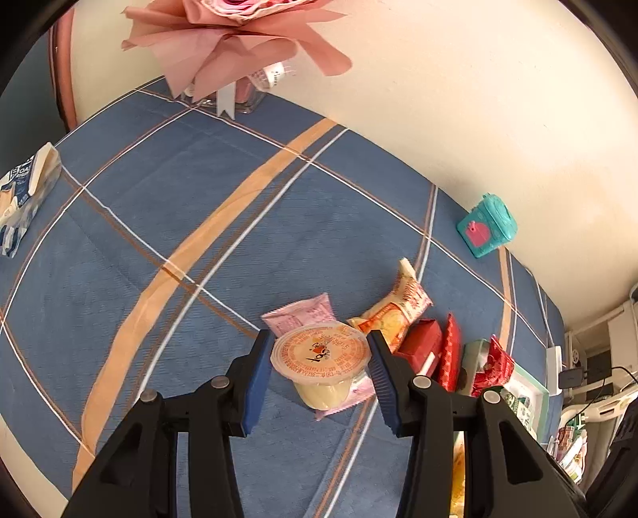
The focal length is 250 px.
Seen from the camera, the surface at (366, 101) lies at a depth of 345 millimetres.
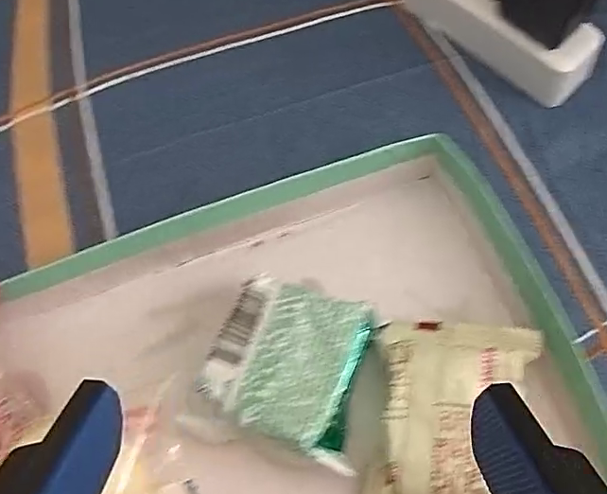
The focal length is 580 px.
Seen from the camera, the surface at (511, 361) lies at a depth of 209 millimetres.
